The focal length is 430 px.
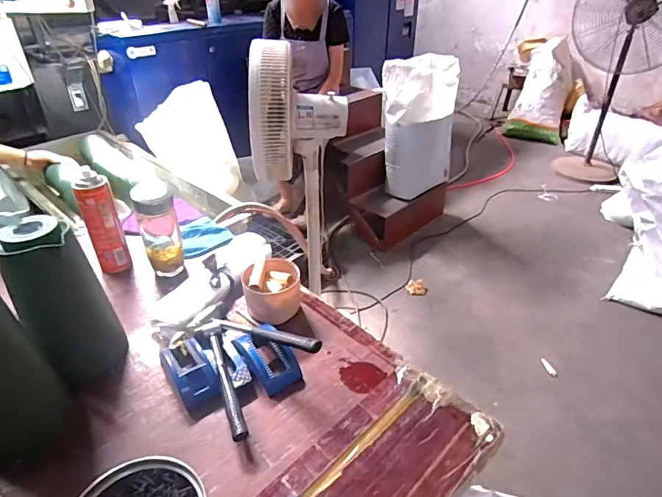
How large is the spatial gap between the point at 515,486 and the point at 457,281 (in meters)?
0.967

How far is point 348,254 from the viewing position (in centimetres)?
225.8

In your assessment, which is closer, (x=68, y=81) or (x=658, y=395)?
(x=658, y=395)

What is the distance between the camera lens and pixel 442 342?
68.05 inches

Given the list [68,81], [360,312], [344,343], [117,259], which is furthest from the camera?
[68,81]

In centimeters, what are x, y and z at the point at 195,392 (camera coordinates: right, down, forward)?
(-20.2, 21.5, 63.9)

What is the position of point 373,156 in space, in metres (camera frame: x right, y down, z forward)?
(0.228, -0.493, 2.309)

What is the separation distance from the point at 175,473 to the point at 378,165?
2.023 metres

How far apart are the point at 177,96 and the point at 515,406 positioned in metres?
1.872

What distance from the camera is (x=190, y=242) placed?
100.0 centimetres

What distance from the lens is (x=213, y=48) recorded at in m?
2.271

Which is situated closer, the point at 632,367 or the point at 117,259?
the point at 117,259

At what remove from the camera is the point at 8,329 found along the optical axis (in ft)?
1.821

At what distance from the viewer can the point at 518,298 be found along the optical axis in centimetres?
194.2

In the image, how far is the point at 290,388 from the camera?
67.4cm

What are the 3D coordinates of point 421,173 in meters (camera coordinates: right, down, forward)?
(0.490, -0.410, 2.332)

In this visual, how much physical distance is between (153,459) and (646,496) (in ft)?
4.533

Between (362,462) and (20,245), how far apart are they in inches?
21.69

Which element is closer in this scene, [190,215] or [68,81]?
[190,215]

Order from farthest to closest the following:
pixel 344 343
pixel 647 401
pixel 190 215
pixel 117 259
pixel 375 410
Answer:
pixel 647 401
pixel 190 215
pixel 117 259
pixel 344 343
pixel 375 410

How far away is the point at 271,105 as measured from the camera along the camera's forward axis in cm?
109.4

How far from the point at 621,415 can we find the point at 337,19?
198.9 cm

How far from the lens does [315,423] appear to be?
2.054ft
